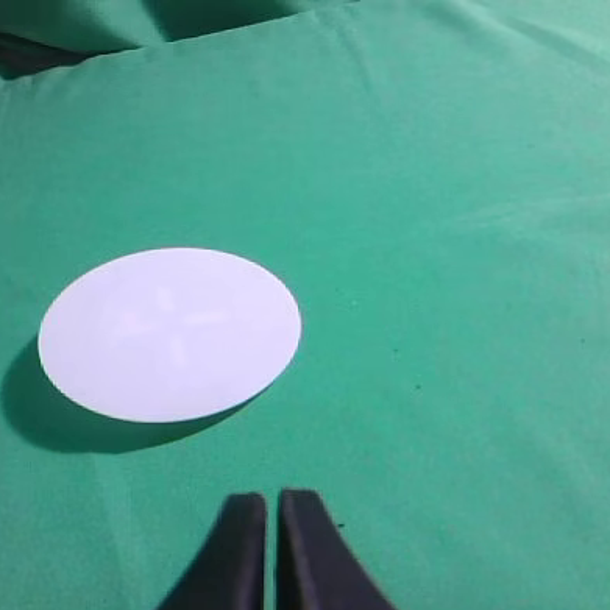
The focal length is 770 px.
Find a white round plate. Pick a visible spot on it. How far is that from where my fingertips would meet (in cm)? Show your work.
Where the fingertips would meet: pixel (275, 550), depth ≈ 12.0 cm
White round plate: pixel (170, 334), depth ≈ 34.4 cm
Ahead = object depth − fingertip depth = 34.4 − 12.0 = 22.4 cm
Right of the fingertips ≈ -4.3 cm
Down from the fingertips ≈ -3.8 cm
Total distance = √(ahead² + right² + down²) = √(22.4² + (-4.3)² + (-3.8)²) = 23.1 cm
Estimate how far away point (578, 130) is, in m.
0.43
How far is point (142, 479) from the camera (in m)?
0.29
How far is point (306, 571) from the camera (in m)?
0.09
